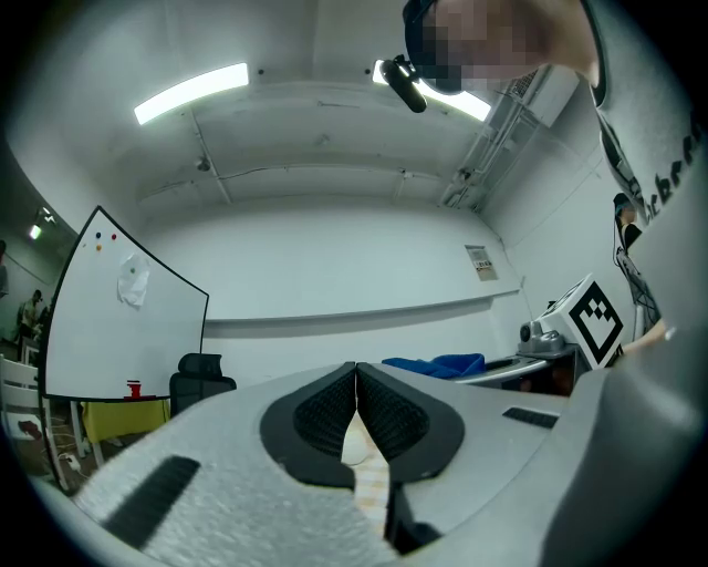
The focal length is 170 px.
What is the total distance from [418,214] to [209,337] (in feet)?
9.568

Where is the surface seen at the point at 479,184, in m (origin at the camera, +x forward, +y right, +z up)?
(2.077, 2.019, 1.575)

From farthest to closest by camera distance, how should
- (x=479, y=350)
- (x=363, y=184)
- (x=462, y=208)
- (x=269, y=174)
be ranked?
(x=462, y=208), (x=363, y=184), (x=269, y=174), (x=479, y=350)

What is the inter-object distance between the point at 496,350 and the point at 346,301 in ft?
6.153

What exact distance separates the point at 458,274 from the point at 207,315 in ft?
8.875

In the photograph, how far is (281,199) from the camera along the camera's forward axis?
1.990 meters

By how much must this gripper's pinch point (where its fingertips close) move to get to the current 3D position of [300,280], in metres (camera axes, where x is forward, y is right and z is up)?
(1.412, -0.510, 0.067)

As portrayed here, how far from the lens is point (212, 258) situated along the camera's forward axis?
59.12 inches

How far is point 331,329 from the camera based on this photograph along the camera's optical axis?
1.504 meters

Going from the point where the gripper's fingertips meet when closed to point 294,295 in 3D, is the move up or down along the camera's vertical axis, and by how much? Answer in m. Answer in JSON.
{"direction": "down", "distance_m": 0.063}

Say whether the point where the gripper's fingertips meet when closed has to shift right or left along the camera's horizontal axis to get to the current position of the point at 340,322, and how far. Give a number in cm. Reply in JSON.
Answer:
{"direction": "left", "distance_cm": 13.7}

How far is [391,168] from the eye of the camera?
1.808m

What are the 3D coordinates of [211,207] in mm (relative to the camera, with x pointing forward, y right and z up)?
(1813, -2000, 1052)

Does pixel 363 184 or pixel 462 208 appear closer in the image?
pixel 363 184

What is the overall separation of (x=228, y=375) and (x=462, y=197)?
3812mm

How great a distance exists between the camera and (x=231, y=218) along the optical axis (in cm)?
176.3

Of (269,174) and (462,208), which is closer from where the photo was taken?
(269,174)

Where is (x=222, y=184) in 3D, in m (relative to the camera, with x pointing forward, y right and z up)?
(1.625, -1.673, 1.253)

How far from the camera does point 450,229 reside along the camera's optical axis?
2136 mm

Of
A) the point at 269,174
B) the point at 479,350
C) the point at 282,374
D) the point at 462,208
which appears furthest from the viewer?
the point at 462,208

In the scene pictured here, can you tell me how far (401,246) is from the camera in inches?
73.14

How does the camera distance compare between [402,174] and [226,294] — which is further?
[402,174]

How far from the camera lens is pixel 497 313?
5.656 feet

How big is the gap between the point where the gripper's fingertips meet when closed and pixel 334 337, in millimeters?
1450

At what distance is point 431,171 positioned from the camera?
6.639 feet

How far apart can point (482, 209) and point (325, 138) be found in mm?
2791

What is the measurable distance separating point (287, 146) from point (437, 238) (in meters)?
2.201
